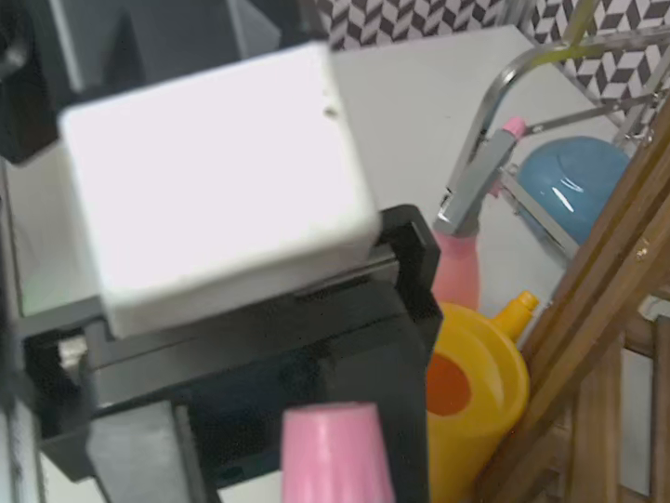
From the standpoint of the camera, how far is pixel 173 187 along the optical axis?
0.068 m

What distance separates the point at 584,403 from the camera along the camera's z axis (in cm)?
35.1

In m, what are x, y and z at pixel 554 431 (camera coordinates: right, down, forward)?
(0.107, 0.086, 0.344)

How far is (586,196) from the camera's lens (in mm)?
594

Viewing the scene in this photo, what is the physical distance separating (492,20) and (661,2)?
0.255m

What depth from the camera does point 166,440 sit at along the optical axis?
117 millimetres

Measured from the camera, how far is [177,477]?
116mm

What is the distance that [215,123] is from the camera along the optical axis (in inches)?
2.79

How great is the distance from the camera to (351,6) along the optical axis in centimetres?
84.6

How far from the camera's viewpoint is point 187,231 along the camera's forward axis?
2.64 inches

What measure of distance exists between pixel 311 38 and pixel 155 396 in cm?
7.6

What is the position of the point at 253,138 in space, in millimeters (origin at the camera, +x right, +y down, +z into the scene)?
(-10, -12, 71)

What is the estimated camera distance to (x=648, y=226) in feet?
1.003

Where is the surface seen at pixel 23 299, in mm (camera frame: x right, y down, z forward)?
(-270, 40, 500)
